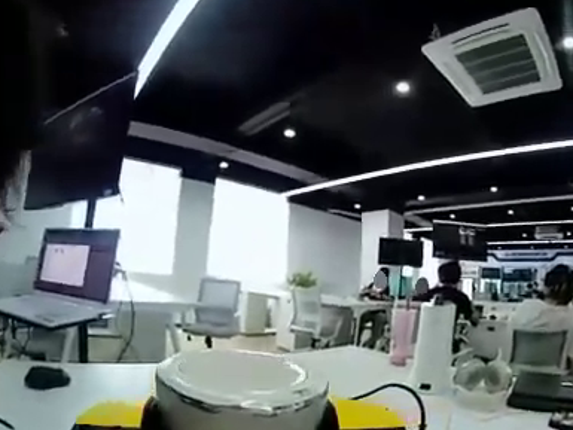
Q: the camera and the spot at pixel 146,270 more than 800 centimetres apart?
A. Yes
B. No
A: B. No
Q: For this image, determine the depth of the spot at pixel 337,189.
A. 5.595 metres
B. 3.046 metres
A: A. 5.595 metres
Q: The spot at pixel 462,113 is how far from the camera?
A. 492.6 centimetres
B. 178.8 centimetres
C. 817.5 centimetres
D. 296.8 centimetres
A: D. 296.8 centimetres
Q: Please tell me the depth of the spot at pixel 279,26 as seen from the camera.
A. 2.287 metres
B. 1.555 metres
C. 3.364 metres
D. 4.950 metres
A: A. 2.287 metres
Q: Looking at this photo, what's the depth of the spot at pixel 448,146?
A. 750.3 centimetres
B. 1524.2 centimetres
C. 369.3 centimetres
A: C. 369.3 centimetres
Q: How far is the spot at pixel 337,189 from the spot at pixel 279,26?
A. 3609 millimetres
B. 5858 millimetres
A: A. 3609 millimetres
